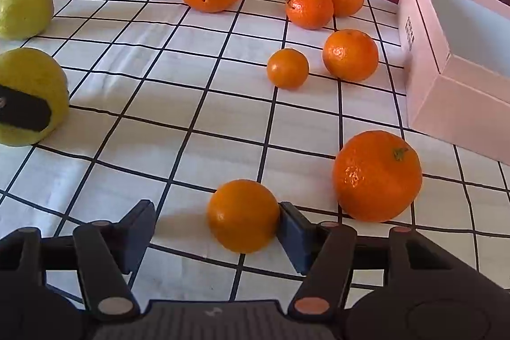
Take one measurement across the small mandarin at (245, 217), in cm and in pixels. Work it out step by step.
Physical size ≈ 3.2 cm
Edges: (217, 189), (270, 242)
Size in pixels = √((270 − 217)² + (242 − 189)²) = 75 px
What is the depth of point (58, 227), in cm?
16.0
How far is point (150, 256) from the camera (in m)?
0.153
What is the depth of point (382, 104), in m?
0.227
